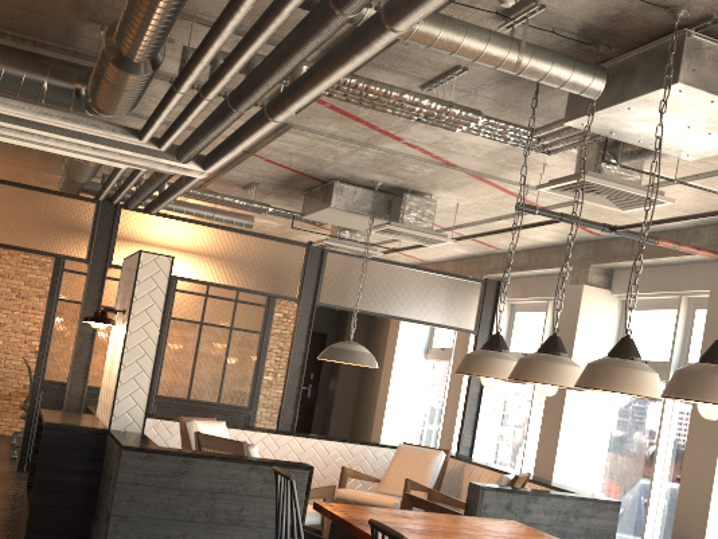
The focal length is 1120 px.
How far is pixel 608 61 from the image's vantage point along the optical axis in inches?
203

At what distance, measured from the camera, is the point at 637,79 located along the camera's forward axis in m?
4.87

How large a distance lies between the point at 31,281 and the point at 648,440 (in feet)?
30.1

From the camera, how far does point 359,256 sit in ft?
39.7

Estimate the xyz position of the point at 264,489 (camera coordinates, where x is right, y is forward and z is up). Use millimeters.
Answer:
(-590, 7536, -1441)

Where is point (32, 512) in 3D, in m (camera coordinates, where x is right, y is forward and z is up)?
(-2.17, 8.31, -1.69)

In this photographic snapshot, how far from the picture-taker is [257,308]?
12911 millimetres

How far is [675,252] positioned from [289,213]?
12.7ft

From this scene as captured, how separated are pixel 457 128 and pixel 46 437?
3912 millimetres

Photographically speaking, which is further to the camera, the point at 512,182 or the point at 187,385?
the point at 187,385

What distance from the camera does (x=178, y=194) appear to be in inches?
385

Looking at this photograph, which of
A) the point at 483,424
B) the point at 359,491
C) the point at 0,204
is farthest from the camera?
the point at 483,424

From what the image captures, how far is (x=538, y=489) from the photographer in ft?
27.1

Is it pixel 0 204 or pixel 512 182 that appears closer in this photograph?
pixel 512 182

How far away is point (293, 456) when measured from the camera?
11.1 meters

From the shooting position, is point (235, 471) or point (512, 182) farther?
point (512, 182)

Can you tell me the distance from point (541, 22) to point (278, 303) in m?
12.1

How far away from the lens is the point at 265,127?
6331mm

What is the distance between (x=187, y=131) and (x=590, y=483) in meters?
4.85

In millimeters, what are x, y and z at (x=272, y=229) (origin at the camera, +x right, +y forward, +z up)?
(-1004, 14653, 478)

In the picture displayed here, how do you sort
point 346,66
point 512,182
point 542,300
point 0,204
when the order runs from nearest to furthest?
1. point 346,66
2. point 512,182
3. point 0,204
4. point 542,300

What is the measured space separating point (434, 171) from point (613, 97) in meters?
3.72

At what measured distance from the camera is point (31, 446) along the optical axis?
40.2 feet
